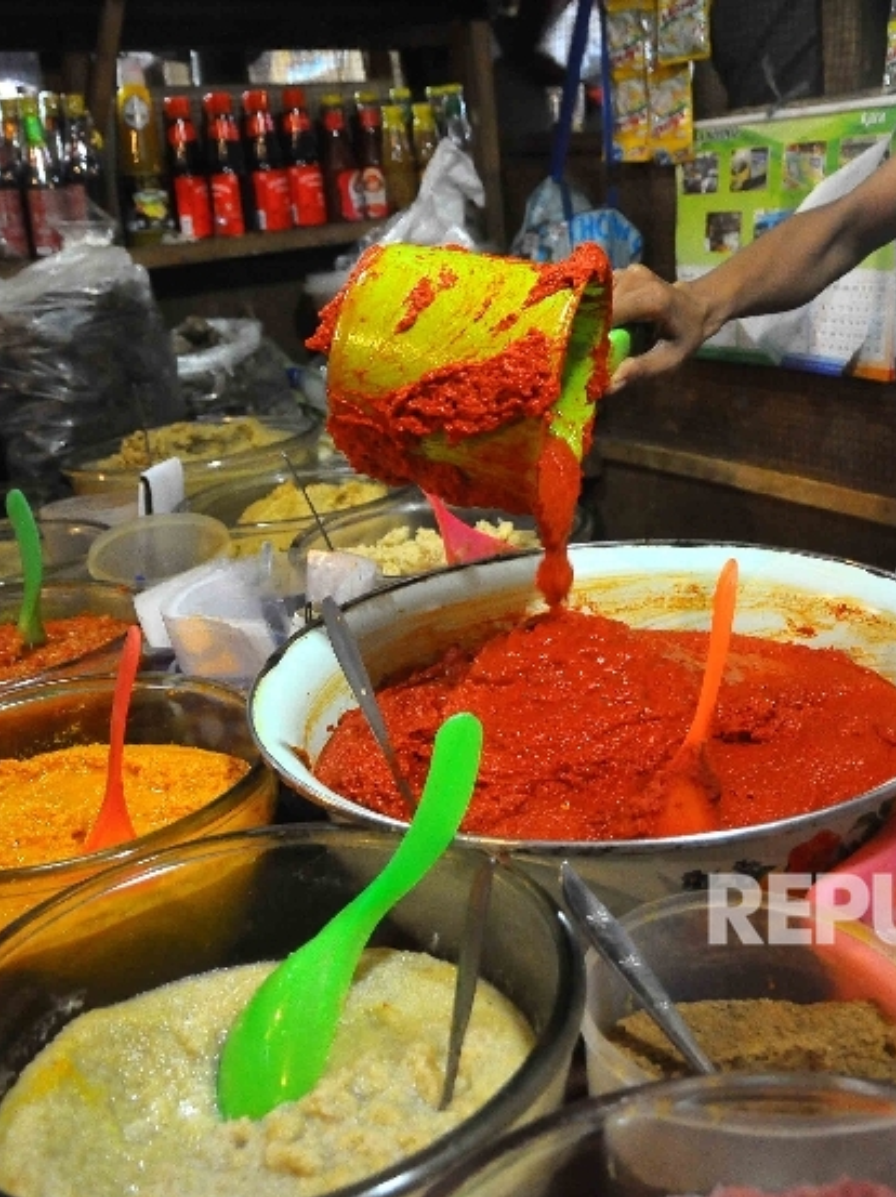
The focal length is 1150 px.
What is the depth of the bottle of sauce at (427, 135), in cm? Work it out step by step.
Edges: (415, 101), (425, 168)
Actual span across the line of sight: about 18.6 cm
Apparent span = sqrt((425 - 415)^2 + (168 - 101)^2) = 68 px
Depth = focal length * actual span / apparent span = 1150 * 18.6 / 68 = 314.6 cm
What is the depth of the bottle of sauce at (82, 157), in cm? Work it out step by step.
Edges: (78, 93), (93, 202)
Actual span across the line of sight: about 25.9 cm
Apparent span = sqrt((93 - 78)^2 + (202 - 93)^2) = 110 px
Depth = focal length * actual span / apparent span = 1150 * 25.9 / 110 = 270.8 cm
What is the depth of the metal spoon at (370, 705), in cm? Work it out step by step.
Edges: (323, 598), (415, 807)
Actual span across the line of sight: about 21.4 cm
Apparent span = sqrt((415 - 323)^2 + (807 - 598)^2) = 228 px
Depth = focal length * actual span / apparent span = 1150 * 21.4 / 228 = 107.9 cm
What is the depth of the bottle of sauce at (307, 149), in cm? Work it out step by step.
Edges: (295, 87), (312, 227)
Actual span across the line of sight: about 37.1 cm
Apparent span = sqrt((312 - 295)^2 + (227 - 87)^2) = 141 px
Depth = focal length * actual span / apparent span = 1150 * 37.1 / 141 = 302.6 cm
